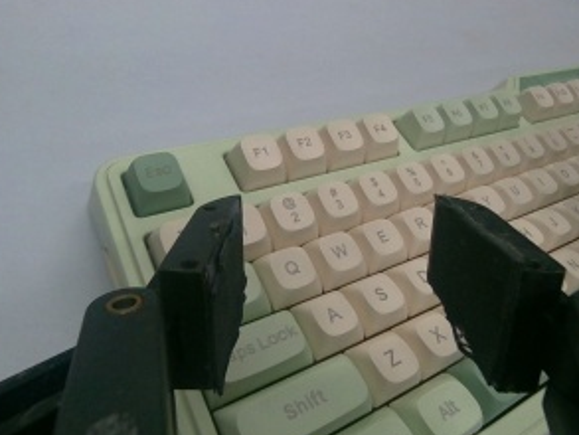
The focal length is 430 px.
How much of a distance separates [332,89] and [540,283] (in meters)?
0.221

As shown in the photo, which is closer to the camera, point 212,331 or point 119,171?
point 212,331

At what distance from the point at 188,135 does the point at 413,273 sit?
0.129m

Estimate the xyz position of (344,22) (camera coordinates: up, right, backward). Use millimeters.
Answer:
(148, 42, -327)

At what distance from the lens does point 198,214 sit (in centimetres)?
9.2

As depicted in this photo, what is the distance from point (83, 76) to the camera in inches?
8.86

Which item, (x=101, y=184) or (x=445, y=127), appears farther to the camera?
(x=445, y=127)

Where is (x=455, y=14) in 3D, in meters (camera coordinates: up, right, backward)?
(0.181, 0.148, -0.382)

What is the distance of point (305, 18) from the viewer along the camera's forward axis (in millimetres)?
316

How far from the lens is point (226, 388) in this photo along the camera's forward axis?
0.363 ft

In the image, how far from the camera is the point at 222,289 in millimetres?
81

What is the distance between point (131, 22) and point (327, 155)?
175 millimetres

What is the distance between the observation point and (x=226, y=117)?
22.8 centimetres

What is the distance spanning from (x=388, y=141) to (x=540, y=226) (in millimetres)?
72

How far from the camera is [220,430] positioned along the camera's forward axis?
0.355 ft

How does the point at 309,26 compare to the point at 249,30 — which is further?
the point at 309,26

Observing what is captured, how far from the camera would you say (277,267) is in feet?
0.440

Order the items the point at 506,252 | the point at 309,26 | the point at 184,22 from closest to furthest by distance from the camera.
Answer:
the point at 506,252, the point at 184,22, the point at 309,26

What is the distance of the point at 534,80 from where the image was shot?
0.851ft

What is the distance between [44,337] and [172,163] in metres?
0.071

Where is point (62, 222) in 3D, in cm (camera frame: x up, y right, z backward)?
(-0.2, -8.9, -16.7)

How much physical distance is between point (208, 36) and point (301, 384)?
9.13 inches

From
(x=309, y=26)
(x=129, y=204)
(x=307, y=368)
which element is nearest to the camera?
(x=307, y=368)
